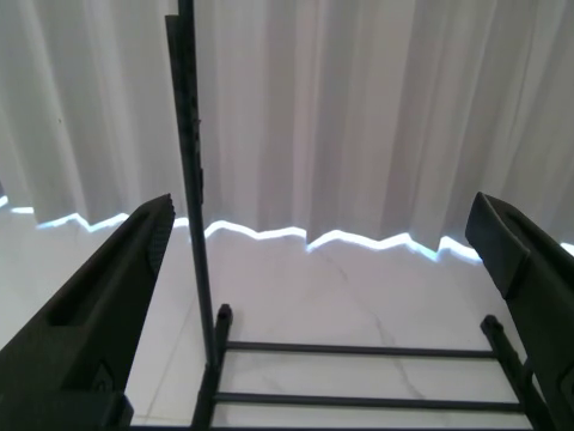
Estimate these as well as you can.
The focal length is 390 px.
Prompt: Tell me the distance between the camera and the surface at (432, 125).
Response: 1.169 meters

Prompt: what's the gap in depth from the surface at (188, 83) to the surface at (316, 234)
Response: 0.822 meters

Prompt: Which object has the greater depth, the surface at (432, 54) or the surface at (313, 259)?
Response: the surface at (313, 259)

Prompt: Let me know the depth of the surface at (410, 122).
Response: 1.163 meters

Prompt: How far back from the lens is the surface at (267, 322)?
Response: 1.030 meters

Prompt: how far the surface at (188, 83) from the surface at (410, 122)
Response: 0.831 meters

Prompt: I need the actual distance from the surface at (432, 54) to the surface at (432, 125), not the on-screen one.
Response: 0.204 meters

